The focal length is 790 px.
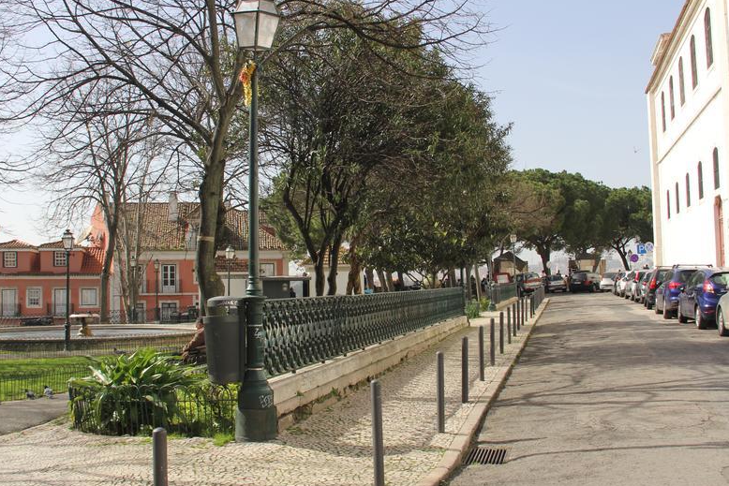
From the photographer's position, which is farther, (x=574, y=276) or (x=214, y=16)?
(x=574, y=276)

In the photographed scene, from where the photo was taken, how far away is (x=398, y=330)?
1529 centimetres

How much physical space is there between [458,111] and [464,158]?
1.13 meters

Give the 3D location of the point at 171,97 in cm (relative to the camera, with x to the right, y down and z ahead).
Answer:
(-380, -286, 1555)

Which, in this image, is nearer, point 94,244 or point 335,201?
point 335,201

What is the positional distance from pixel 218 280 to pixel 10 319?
44.9 metres

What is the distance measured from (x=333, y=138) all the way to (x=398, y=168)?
146cm

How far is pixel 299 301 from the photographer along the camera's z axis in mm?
9361

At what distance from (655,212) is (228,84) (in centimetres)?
4326

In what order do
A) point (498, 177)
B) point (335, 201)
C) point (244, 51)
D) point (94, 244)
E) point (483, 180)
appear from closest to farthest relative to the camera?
point (244, 51), point (335, 201), point (483, 180), point (498, 177), point (94, 244)

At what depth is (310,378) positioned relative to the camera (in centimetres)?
918

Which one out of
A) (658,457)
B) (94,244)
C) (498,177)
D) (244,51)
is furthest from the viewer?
(94,244)

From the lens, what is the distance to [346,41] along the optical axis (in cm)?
1519

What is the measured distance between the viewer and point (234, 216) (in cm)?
5843

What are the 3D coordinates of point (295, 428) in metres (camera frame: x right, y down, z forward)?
(-0.71, 1.92, 8.19)

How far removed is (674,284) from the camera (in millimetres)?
24780

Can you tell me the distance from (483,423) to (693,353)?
23.9 ft

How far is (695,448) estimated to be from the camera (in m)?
7.02

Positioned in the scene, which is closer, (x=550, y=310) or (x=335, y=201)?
(x=335, y=201)

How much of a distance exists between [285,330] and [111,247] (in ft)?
101

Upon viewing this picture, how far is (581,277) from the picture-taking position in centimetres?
6037

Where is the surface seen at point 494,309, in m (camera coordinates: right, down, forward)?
(5.60, 2.87, 34.26)

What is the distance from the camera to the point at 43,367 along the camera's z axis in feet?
55.1
